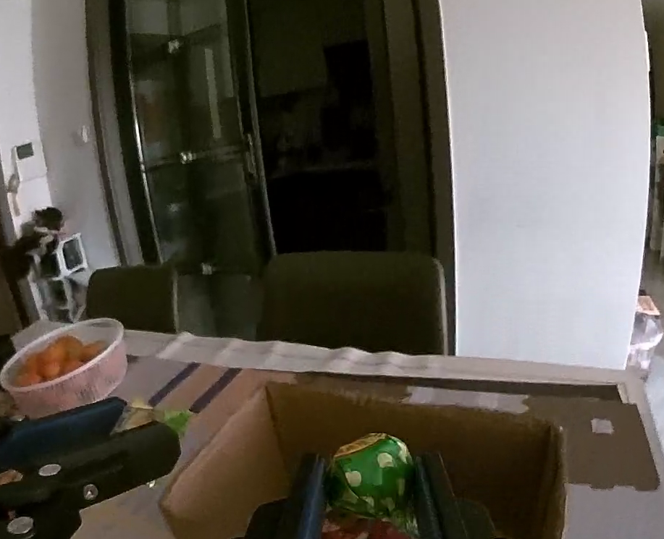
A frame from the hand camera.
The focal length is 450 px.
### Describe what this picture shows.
A gripper holds a shiny green wrapped item with pale spots over an open box on a table, with a bowl of orange items to the left and chairs and a dark glass door behind.

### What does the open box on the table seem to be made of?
The open box seems to be made of brown cardboard.

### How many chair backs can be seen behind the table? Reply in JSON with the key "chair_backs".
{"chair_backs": 2}

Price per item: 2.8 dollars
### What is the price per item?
2.8 dollars

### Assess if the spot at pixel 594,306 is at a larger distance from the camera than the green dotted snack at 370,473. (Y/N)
Y

